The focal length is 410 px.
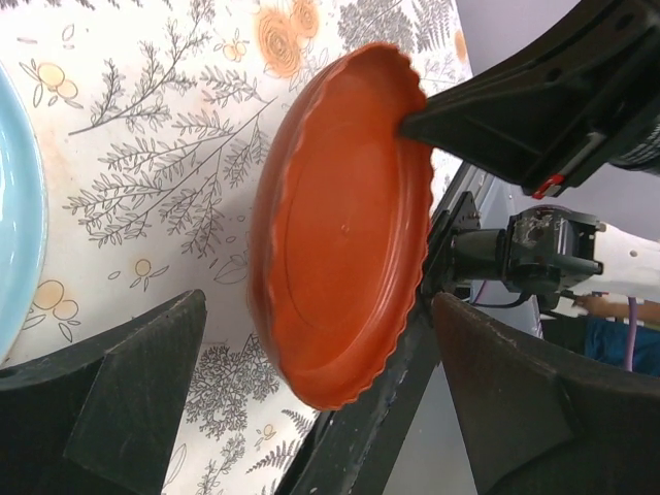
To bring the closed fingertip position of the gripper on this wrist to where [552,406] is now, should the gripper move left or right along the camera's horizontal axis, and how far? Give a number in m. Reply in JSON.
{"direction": "right", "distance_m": 0.043}

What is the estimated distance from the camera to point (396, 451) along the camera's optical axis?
1.314 ft

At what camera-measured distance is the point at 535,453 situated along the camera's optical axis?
0.078m

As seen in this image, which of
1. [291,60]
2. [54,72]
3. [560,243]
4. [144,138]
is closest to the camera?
[54,72]

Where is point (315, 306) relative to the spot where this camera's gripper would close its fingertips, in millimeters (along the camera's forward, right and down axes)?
(42, -2, 8)

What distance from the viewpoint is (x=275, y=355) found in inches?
5.51

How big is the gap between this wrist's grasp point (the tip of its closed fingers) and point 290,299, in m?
0.026

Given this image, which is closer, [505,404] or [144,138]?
[505,404]

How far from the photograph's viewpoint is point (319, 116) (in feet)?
0.536

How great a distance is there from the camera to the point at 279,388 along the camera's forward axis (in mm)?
278

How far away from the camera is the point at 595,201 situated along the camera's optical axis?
660 millimetres

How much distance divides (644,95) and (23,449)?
26.0 cm

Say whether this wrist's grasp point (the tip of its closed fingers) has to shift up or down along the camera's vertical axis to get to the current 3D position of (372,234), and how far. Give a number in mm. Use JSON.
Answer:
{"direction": "up", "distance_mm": 28}

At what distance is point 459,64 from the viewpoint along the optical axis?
54.0 cm

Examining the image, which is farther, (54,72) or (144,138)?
(144,138)

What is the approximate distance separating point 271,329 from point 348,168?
0.096 metres

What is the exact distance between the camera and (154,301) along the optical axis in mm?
208

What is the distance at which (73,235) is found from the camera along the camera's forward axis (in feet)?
0.586

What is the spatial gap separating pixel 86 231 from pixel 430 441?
0.428 meters

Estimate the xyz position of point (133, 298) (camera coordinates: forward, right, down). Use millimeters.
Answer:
(199, -93, 23)

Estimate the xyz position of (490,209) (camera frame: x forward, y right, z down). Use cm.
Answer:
(63.4, 26.5, -6.5)

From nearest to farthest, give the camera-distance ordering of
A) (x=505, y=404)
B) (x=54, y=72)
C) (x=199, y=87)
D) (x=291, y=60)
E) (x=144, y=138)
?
(x=505, y=404) → (x=54, y=72) → (x=144, y=138) → (x=199, y=87) → (x=291, y=60)

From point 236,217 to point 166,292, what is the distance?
0.063 meters

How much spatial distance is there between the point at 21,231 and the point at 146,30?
123 mm

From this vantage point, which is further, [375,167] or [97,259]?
[375,167]

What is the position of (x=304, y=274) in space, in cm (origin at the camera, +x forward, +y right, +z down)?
(17.8, -0.8, 1.0)

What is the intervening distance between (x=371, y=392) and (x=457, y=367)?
0.262 meters
